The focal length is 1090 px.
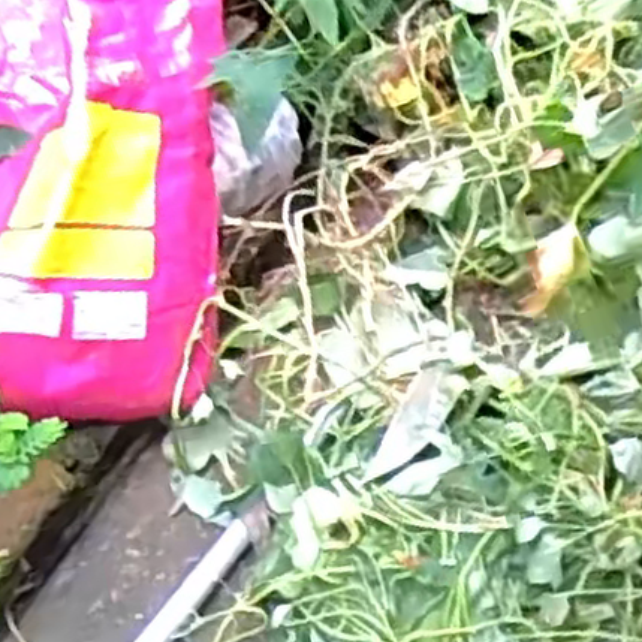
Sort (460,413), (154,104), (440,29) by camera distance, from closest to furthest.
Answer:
(154,104) → (460,413) → (440,29)

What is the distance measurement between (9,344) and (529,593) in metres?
0.483

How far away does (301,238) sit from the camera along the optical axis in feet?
3.280

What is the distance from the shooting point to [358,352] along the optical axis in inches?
40.65

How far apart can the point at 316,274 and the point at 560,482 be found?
0.313 metres

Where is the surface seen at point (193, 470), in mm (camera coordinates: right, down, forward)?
(-121, 143, 1030)

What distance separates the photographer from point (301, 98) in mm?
1035

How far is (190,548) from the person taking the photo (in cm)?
99.2

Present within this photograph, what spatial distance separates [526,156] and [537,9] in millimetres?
176

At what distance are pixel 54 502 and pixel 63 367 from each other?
0.390ft

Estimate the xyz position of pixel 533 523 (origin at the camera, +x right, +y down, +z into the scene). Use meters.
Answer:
(0.183, 0.174, 0.935)

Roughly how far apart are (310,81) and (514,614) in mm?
520

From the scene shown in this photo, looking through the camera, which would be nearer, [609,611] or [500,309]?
[609,611]

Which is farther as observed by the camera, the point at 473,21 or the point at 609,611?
the point at 473,21

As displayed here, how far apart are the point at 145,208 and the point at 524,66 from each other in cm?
41.6

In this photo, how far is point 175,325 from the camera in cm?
94.4

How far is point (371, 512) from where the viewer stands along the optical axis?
951 mm

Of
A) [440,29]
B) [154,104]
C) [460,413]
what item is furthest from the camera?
[440,29]

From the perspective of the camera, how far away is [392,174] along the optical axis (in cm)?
108.8

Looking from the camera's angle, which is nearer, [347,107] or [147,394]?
[147,394]

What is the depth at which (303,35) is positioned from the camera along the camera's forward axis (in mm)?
1051

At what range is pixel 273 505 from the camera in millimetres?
960

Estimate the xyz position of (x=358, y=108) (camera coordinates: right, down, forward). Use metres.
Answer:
(0.037, -0.208, 1.073)
